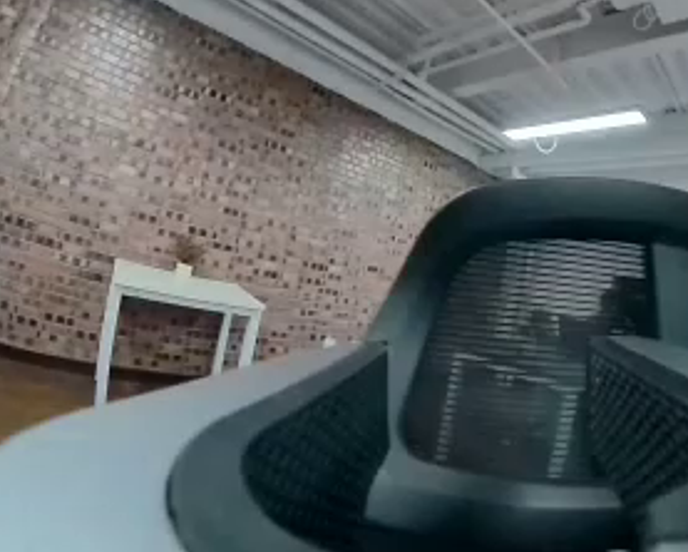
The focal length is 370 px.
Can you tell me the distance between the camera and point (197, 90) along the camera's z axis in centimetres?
269.9

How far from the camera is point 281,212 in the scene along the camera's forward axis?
3.227 metres

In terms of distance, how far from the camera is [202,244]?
2.922 m

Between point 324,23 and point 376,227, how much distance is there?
1965mm

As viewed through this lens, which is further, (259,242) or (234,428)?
(259,242)

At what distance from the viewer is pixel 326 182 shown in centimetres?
339.8

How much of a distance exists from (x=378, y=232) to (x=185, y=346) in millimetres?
1985

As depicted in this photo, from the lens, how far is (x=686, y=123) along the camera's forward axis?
238.5 centimetres

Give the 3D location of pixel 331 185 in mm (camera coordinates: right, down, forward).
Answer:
(-132, -814, 3424)

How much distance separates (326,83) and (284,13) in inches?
28.05

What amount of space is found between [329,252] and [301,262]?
11.07 inches

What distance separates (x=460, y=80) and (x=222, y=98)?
6.965 ft

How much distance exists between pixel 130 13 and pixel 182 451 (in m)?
3.315

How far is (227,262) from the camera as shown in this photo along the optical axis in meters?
3.044

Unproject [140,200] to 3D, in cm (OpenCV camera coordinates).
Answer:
(-146.1, -46.5, 263.6)

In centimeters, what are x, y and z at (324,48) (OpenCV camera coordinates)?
(-25.6, -186.7, 281.9)

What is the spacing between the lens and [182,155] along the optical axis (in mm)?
2741

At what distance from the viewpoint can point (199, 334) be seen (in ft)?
9.605

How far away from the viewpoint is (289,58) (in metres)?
2.855
